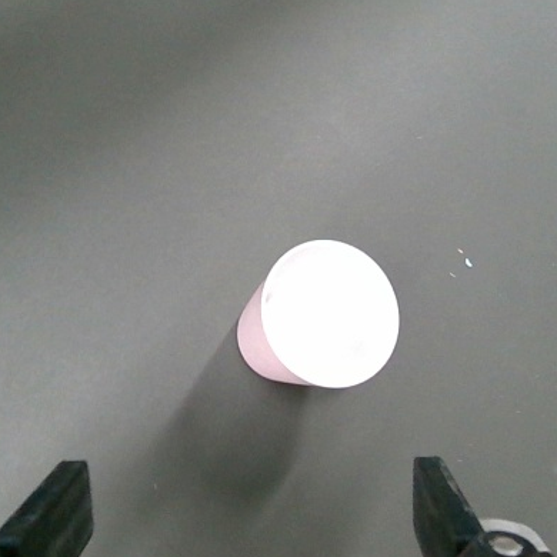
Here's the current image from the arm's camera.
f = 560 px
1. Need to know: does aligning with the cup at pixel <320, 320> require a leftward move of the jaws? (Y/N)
N
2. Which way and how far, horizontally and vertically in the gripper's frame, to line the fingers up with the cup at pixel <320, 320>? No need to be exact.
right: 0.03 metres; up: 0.03 metres
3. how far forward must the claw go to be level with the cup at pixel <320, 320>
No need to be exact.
0.12 metres
